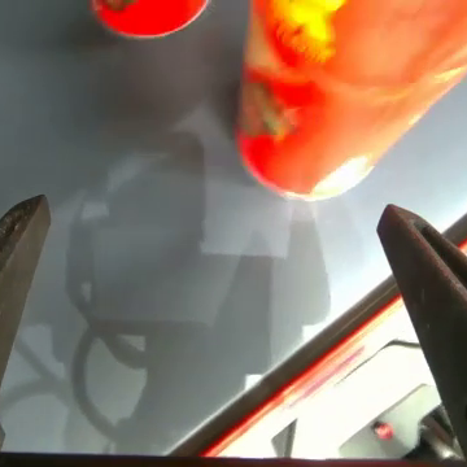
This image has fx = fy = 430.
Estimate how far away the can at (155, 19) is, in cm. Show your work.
Actual size ≈ 5.0 cm
Edges: (99, 19), (195, 19)
Apparent size = 195 − 99 = 96 px
Distance = focal length × actual size / apparent size = 430 × 5.0 / 96 = 22.4 cm
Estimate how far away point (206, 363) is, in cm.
19.3
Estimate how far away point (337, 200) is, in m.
0.202
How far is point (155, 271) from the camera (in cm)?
20.3
